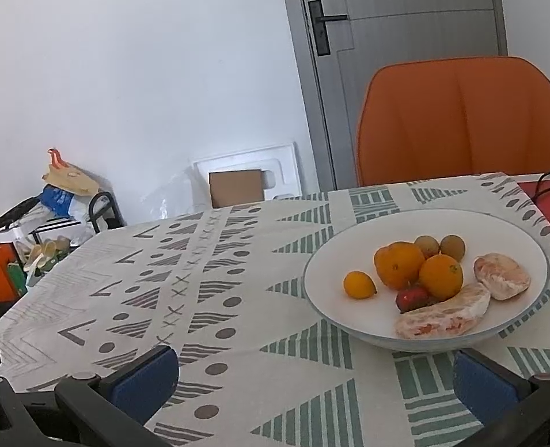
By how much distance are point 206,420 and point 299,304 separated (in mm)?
144

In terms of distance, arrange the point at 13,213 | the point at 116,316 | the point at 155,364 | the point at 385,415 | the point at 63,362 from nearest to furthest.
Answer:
the point at 155,364
the point at 385,415
the point at 63,362
the point at 116,316
the point at 13,213

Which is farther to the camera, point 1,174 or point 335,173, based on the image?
point 1,174

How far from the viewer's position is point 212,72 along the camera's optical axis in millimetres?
1735

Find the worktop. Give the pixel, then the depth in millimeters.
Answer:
[278, 270], 446 millimeters

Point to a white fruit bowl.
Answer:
[523, 306]

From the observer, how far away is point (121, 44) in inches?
68.01

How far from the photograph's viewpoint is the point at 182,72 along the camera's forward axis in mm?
1752

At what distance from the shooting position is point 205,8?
64.14 inches

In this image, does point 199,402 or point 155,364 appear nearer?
point 155,364

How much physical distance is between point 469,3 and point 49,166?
6.673ft

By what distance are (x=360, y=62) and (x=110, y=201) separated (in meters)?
1.31

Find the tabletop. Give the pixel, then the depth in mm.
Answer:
(243,305), 404 mm

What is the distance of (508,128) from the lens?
0.76 m

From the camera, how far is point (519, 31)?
1329 millimetres

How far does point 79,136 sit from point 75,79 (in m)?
0.28

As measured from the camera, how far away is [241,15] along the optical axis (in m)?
1.62

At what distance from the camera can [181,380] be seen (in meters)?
0.33

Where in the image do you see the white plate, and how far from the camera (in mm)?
(330, 296), 350 mm

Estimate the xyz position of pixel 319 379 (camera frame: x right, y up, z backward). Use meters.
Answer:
(0.031, -0.112, -0.293)

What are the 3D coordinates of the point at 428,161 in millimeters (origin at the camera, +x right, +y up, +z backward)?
(295, 123, -790)
